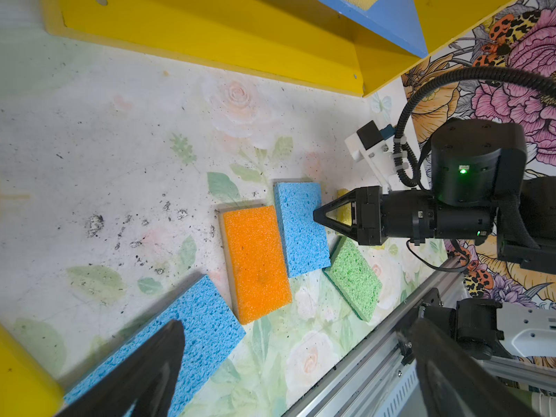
Moving forward 90 mm along where it's aimed, does the hand stay short of the green sponge at (350, 272)?
[A] No
[B] Yes
B

From the tips of the fingers, how far forward along the approach axis is the blue sponge at (297, 196)?
[A] 120 mm
[B] 242 mm
B

is the green sponge at (350, 272) more right than the gripper fingers
[A] Yes
[B] No
A

I need to center on the orange rectangular sponge at (250, 232). Shift left or right?
[A] left
[B] right
A

Would moving the gripper 200 mm in its pointing direction leave it still before the orange rectangular sponge at (250, 232)?
[A] Yes
[B] No
B

